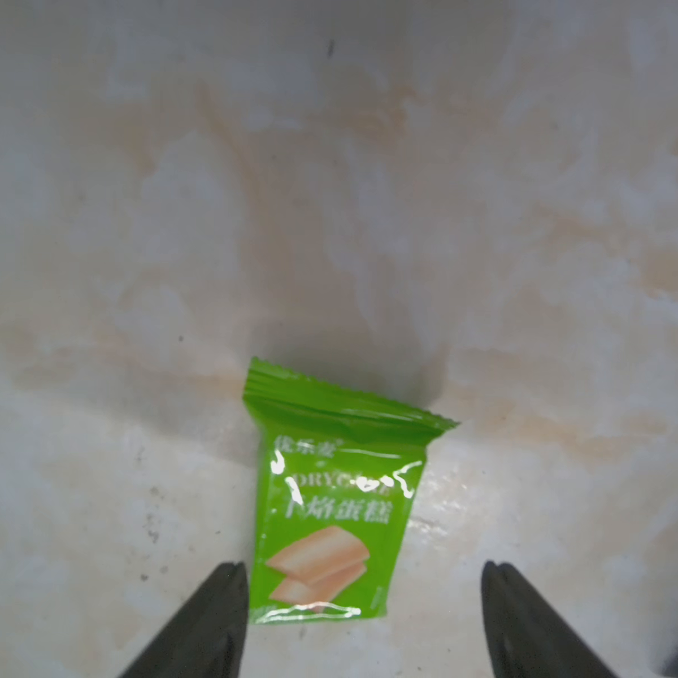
Query: Do you know how far the fingertips are from the green cookie packet seen at <342, 453>? No need to be exact.
Result: 25 millimeters.
